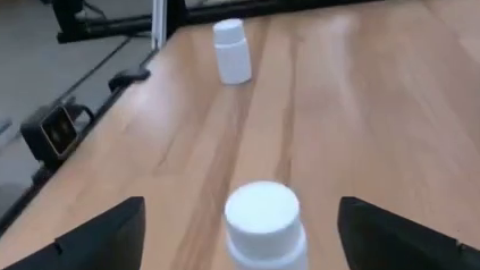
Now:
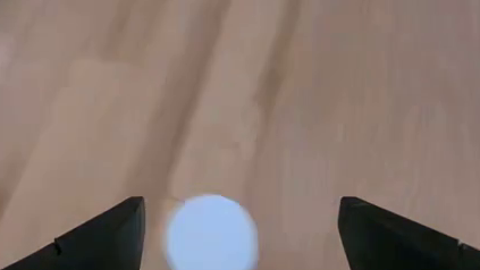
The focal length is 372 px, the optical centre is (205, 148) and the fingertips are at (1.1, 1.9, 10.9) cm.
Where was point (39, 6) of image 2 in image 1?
[106, 157]
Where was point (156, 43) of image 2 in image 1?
[193, 161]
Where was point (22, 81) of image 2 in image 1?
[93, 199]
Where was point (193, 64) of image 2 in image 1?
[223, 166]
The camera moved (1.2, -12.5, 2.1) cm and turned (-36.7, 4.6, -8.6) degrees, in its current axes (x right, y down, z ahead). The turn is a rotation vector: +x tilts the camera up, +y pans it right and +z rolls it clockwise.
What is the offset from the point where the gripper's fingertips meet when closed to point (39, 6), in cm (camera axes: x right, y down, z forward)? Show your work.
Same point in image 1: (106, 157)
Lens distortion: small
With the camera's turn undone = (106, 157) rotated by (36.7, -4.6, 8.6) degrees = (65, -143)
Disparity in y = -143 − 6 = -149 px
Pixels from centre = -143 − 148 = -291 px
Depth = (focal length × move down − pixels from centre × move ahead) / disparity = (372 × (-12.5) − (-291) × 2.1) / (-149) = (-4650 − (-611.1)) / (-149) = -4038.9 / (-149) = 27.1 cm
Right of the camera ≈ -12.3 cm
Down from the camera ≈ -10.5 cm
From the fingertips = (right, down, depth) − fingertips = (-12.3, -10.5, 27.1) − (1.1, 1.9, 10.9) = (-13.4, -12.4, 16.2) cm
Is that point where the fingertips would close? no
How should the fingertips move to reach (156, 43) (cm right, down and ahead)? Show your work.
Same point in image 1: (193, 161)
Lens distortion: small
With the camera's turn undone = (193, 161) rotated by (36.7, -4.6, 8.6) degrees = (175, -115)
Disparity in y = -115 − 43 = -158 px
Pixels from centre = -115 − 148 = -263 px
Depth = (focal length × move down − pixels from centre × move ahead) / disparity = (372 × (-12.5) − (-263) × 2.1) / (-158) = (-4650 − (-552.3)) / (-158) = -4097.7 / (-158) = 25.9 cm
Right of the camera = (x − centre x) × depth / focal length = (156 − 205) × 25.9 / 372 = -3.4 cm
Down from the camera = (y − centre y) × depth / focal length = (43 − 148) × 25.9 / 372 = -7.3 cm
From the fingertips = (right, down, depth) − fingertips = (-3.4, -7.3, 25.9) − (1.1, 1.9, 10.9) = (-4.5, -9.2, 15.0) cm
Is that point where the fingertips would close? no
